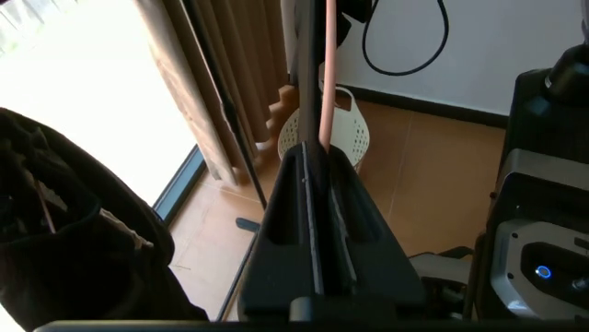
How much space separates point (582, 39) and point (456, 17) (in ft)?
1.56

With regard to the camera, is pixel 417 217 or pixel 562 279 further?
pixel 417 217

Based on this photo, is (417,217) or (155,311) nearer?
(155,311)

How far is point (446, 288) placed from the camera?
1043 mm

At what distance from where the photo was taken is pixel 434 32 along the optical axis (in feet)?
4.39

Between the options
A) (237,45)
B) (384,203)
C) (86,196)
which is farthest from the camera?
(384,203)

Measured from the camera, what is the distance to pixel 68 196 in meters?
0.38

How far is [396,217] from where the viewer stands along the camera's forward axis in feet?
4.60

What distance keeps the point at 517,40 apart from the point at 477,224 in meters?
0.82

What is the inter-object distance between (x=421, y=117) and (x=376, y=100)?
0.901 ft

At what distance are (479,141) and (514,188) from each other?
1.31 meters

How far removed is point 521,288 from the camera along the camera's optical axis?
37.9 centimetres

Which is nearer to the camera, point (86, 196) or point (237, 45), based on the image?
point (86, 196)

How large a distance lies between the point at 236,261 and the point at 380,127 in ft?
3.53

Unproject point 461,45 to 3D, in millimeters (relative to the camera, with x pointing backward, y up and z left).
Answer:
(-1364, 563, -793)

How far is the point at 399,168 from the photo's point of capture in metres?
1.55

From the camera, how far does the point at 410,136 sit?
165.8cm

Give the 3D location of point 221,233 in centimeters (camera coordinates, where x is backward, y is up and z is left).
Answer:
(-146.2, -32.7, 34.1)

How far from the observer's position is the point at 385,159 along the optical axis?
1.59 metres

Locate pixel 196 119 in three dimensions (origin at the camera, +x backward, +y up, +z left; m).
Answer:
(-1.199, 0.192, 0.380)

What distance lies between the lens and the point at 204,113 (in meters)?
1.16

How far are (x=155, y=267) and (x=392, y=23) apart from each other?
1417 mm

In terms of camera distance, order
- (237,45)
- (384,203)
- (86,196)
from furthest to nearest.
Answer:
(384,203) → (237,45) → (86,196)
